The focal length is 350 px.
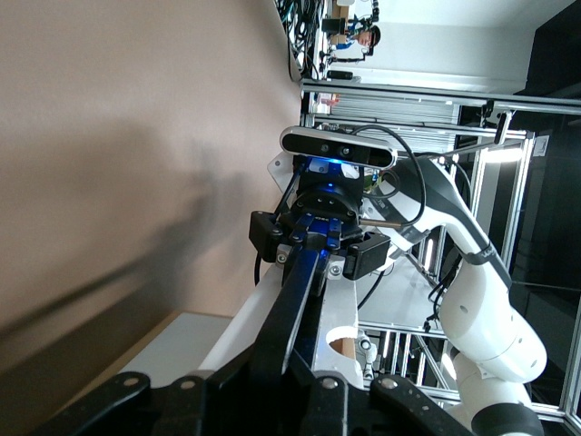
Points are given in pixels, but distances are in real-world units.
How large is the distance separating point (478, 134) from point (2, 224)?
221.9 cm

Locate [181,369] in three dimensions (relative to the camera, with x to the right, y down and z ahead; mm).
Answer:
(-99, 130, 310)

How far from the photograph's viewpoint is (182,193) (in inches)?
16.41

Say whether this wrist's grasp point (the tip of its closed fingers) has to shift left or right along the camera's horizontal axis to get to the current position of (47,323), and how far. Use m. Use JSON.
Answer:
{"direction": "left", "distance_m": 0.153}

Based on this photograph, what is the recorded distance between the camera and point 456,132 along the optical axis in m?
1.975

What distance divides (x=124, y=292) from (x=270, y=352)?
24.3 centimetres

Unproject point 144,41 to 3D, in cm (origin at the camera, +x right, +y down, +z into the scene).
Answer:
(-13.1, -15.9, 30.7)

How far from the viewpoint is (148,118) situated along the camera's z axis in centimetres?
32.7

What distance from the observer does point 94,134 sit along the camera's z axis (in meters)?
0.258

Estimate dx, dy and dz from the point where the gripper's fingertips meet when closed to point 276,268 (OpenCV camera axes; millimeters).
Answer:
(-3, -27, 104)

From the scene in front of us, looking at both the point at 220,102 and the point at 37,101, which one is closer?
the point at 37,101

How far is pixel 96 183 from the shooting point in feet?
0.873

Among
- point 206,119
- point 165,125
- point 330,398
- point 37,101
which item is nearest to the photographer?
point 330,398

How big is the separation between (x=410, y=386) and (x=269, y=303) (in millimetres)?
113

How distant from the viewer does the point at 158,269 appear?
376 mm

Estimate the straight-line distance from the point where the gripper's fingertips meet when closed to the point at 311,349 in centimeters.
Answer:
2.5

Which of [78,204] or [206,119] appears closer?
[78,204]

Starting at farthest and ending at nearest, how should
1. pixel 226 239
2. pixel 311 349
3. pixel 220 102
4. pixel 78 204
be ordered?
1. pixel 226 239
2. pixel 220 102
3. pixel 78 204
4. pixel 311 349

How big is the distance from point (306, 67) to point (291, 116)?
11.54 inches

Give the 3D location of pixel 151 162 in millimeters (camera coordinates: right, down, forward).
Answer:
(-138, -58, 340)

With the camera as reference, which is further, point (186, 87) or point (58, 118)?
point (186, 87)

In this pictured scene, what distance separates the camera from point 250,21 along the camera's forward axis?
616 millimetres

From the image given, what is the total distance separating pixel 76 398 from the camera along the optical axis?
264 millimetres

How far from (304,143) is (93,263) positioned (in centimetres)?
20.0

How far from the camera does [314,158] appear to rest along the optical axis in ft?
1.077

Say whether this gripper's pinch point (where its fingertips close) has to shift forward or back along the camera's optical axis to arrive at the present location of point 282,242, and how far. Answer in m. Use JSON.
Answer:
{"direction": "forward", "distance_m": 0.116}

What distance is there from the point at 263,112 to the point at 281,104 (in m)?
0.246
